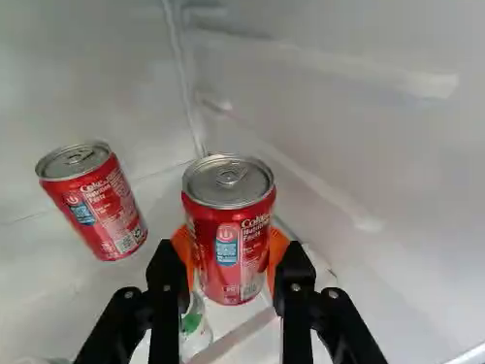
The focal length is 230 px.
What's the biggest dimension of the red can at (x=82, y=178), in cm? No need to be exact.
11
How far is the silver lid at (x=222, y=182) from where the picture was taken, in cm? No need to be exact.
13
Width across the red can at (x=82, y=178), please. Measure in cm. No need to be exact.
5
